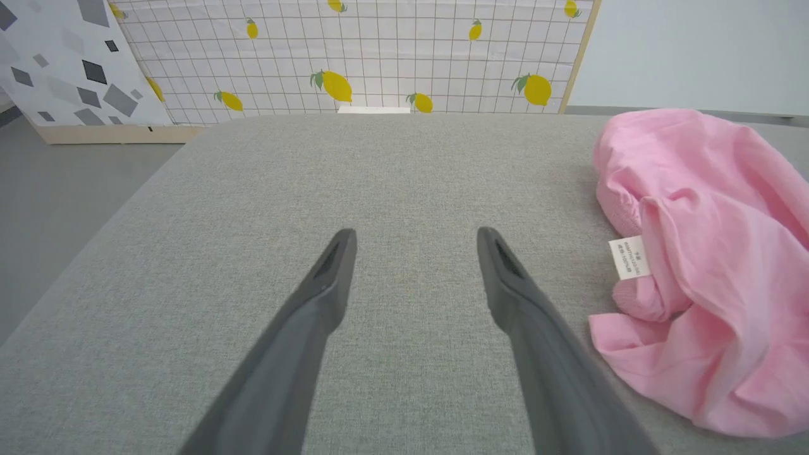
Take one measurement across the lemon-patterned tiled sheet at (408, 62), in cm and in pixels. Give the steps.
True size ≈ 124.2 cm
Opposite edges: (138, 62), (574, 62)
Apparent size = 574 - 138 = 436 px
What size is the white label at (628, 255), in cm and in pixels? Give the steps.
True size ≈ 2.5 cm
Opposite edges: (624, 238), (635, 277)
Apparent size = √((635 - 624)² + (277 - 238)²) = 41 px
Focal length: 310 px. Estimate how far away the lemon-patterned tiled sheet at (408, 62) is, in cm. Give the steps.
Distance = focal length · true size / apparent size = 310 · 124.2 / 436 = 88.3 cm
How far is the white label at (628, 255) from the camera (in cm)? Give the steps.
Distance = focal length · true size / apparent size = 310 · 2.5 / 41 = 18.9 cm
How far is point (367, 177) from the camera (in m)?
0.320
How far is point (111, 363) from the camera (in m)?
0.198
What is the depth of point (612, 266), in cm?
23.6
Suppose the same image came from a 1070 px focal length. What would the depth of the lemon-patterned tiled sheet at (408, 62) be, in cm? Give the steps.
Distance = focal length · true size / apparent size = 1070 · 124.2 / 436 = 304.8 cm
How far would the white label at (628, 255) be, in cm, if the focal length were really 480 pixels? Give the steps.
Distance = focal length · true size / apparent size = 480 · 2.5 / 41 = 29.3 cm
